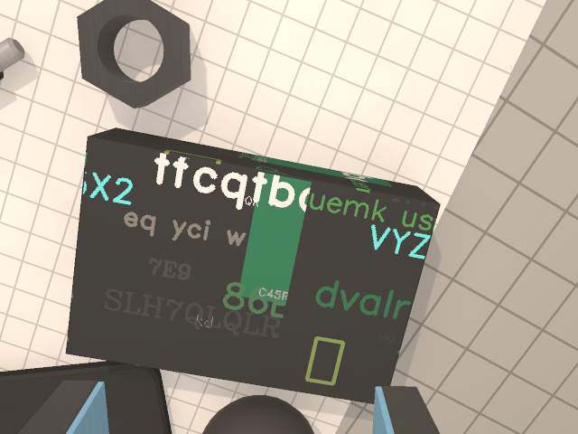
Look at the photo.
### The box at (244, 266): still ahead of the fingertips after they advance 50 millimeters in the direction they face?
Yes.

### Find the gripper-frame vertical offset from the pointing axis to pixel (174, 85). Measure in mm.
63 up

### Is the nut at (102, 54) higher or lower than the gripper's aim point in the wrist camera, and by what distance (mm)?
75 up

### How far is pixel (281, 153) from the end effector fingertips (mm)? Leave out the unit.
141

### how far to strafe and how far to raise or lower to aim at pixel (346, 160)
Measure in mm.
34 to the right, 31 up

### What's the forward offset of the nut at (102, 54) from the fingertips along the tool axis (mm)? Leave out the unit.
119

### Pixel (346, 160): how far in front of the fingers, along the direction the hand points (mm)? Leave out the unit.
137

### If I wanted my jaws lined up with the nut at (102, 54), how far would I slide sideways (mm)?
63 to the left

